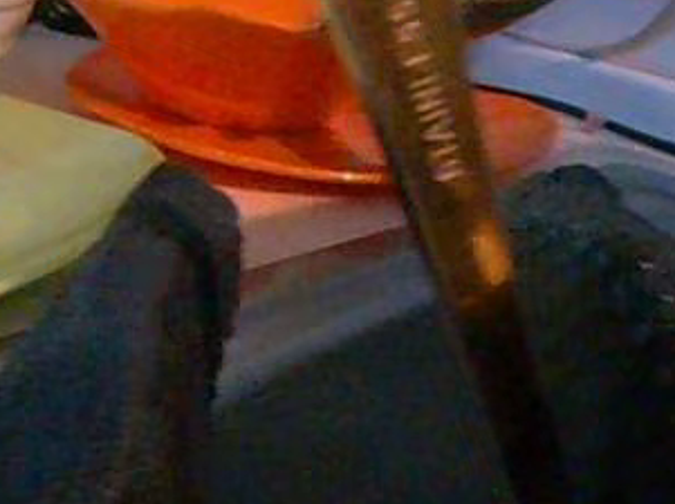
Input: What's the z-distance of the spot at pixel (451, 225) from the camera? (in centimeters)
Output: The distance from the camera to the spot at pixel (451, 225) is 7.4 cm.
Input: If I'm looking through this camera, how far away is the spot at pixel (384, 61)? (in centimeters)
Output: From where the picture was taken, the spot at pixel (384, 61) is about 6.9 cm away.
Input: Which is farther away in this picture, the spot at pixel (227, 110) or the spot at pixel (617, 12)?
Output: Seen from the camera, of the spot at pixel (227, 110) and the spot at pixel (617, 12) the further one is the spot at pixel (617, 12).
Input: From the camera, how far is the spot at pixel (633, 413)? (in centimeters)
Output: Measured from the camera, the spot at pixel (633, 413) is 7.3 cm away.
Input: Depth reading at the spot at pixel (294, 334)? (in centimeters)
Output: The photo places the spot at pixel (294, 334) at a depth of 24.7 cm.
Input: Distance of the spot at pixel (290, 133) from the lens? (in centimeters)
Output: The z-distance from the camera to the spot at pixel (290, 133) is 39.2 cm.
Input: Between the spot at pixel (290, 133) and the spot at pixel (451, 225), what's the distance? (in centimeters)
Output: The distance separating the spot at pixel (290, 133) and the spot at pixel (451, 225) is roughly 32.3 cm.
